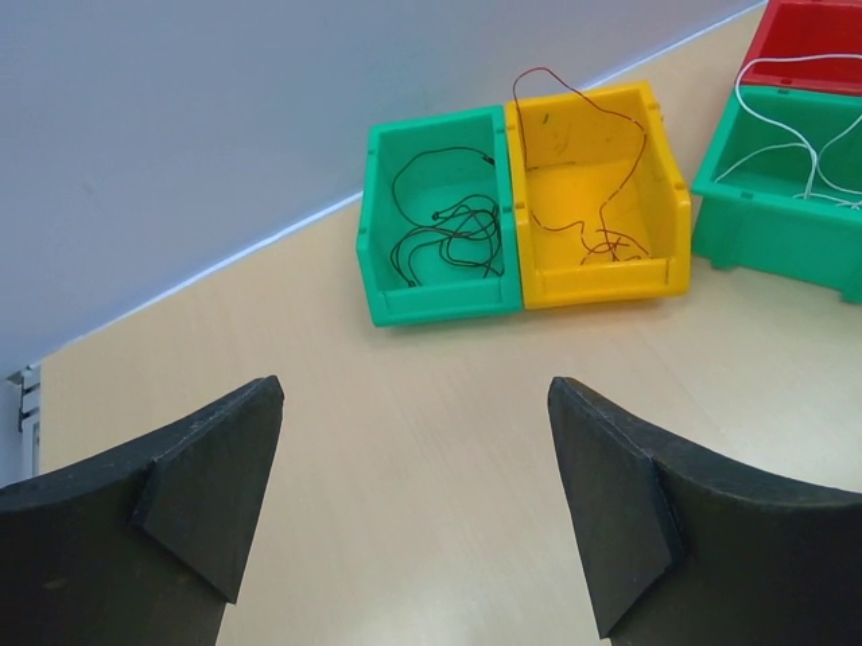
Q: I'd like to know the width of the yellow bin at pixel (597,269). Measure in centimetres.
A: About 12 centimetres.
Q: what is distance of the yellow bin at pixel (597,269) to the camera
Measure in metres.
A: Around 0.38 metres.
